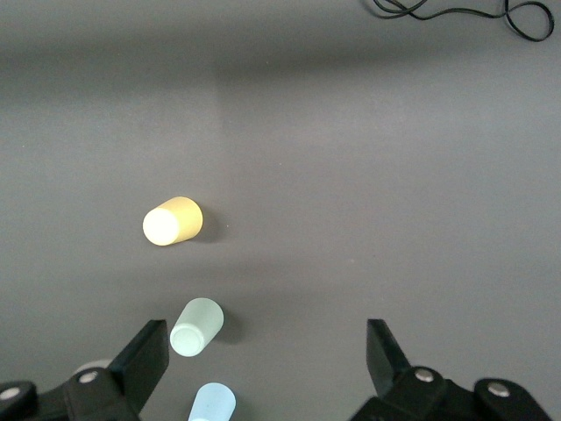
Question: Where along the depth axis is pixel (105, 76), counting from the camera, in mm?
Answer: 564

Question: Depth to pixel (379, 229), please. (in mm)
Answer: 567

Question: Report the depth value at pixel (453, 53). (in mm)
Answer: 520

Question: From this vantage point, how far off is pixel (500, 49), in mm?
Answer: 515

